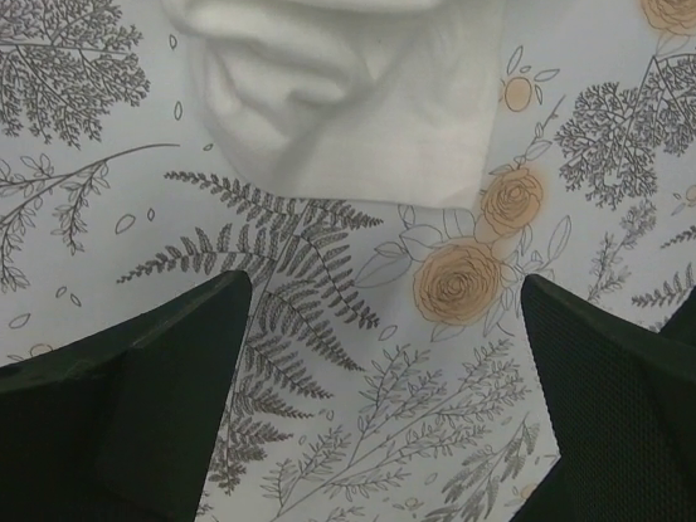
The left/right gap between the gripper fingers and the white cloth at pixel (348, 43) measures 10 mm left.
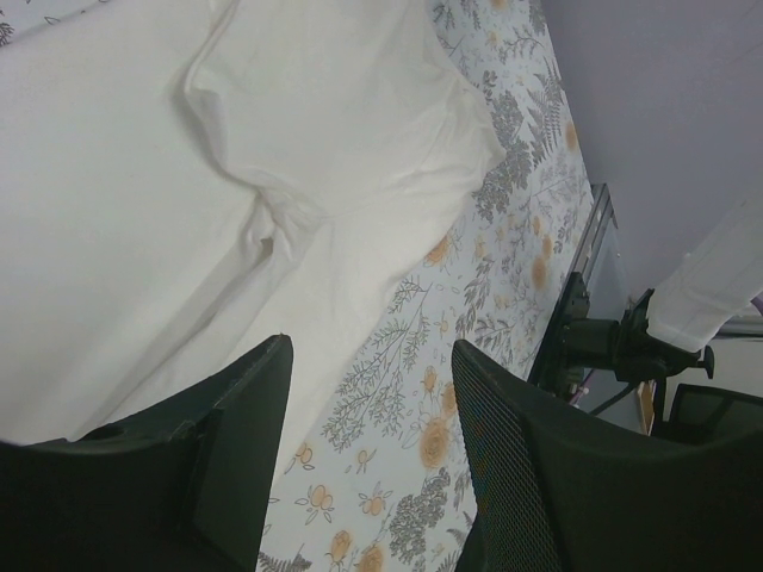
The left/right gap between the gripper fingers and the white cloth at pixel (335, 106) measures 23 mm left.
